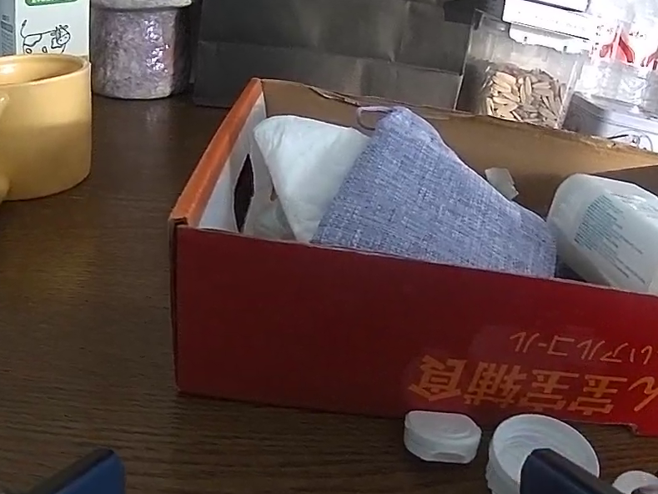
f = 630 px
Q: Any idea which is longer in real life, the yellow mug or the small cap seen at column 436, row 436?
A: the yellow mug
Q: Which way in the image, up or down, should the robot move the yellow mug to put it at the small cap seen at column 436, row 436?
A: down
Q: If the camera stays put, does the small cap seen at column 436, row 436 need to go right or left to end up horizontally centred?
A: left
